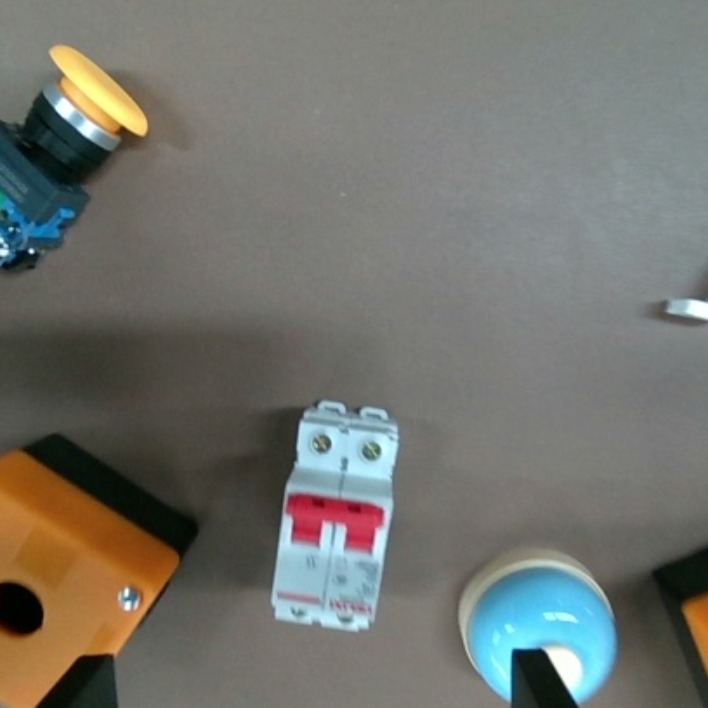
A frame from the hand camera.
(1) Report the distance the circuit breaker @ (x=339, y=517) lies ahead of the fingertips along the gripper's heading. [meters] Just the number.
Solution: 0.05
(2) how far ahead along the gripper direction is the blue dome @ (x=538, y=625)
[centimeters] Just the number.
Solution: 9
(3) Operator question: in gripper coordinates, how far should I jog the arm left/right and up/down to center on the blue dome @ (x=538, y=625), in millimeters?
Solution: 80 right / 29 down
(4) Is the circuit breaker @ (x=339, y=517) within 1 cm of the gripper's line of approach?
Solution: No.
